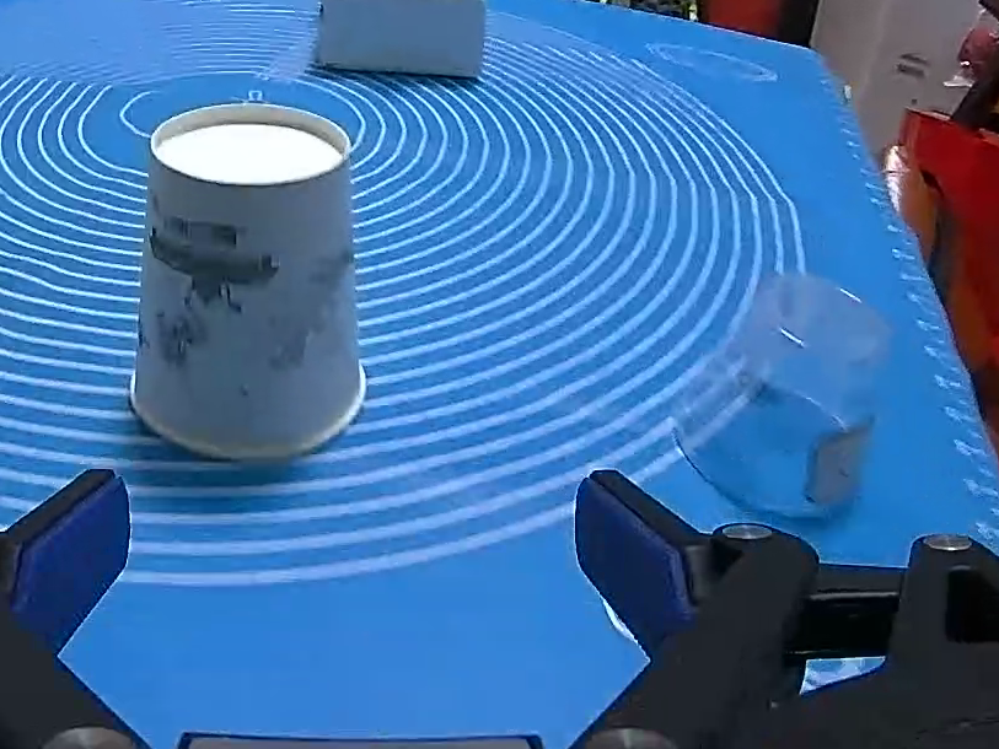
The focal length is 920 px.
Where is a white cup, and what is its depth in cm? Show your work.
Location: (248, 368)
Endpoints: (247, 103), (247, 459)
Apparent size = 459 − 103 = 356 px
Physical size ≈ 9.8 cm
Depth = focal length × physical size / apparent size = 920 × 9.8 / 356 = 25.3 cm
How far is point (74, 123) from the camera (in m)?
0.434
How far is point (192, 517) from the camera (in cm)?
23.2
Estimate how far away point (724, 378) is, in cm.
29.6
